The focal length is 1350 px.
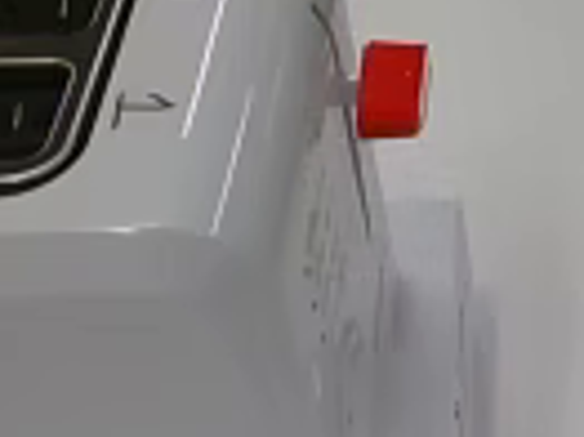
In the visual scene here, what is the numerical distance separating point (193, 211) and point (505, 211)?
302 mm

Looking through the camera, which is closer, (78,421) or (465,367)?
(78,421)

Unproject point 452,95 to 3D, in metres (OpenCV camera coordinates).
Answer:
(0.079, -0.061, 0.668)

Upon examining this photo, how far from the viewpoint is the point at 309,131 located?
1.243 ft

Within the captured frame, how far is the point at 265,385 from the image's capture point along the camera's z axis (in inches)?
14.37

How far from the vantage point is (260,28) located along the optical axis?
1.245ft

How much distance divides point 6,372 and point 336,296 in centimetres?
10.3

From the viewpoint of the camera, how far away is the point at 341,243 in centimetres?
42.6

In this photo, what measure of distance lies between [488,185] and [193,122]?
29.6 cm

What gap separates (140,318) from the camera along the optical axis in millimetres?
347

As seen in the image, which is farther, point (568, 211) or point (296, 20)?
point (568, 211)

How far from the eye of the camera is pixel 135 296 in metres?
0.343

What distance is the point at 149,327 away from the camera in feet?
1.142

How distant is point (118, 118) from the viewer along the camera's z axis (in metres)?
0.358

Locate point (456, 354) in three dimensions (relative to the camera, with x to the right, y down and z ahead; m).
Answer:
(0.061, 0.051, 0.503)

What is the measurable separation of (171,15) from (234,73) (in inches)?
1.16

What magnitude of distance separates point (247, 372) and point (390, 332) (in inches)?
6.02

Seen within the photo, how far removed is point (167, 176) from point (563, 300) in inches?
11.07

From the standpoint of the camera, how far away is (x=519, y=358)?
0.563 meters

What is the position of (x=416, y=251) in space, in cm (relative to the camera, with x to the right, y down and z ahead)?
(4.9, 1.3, 53.3)
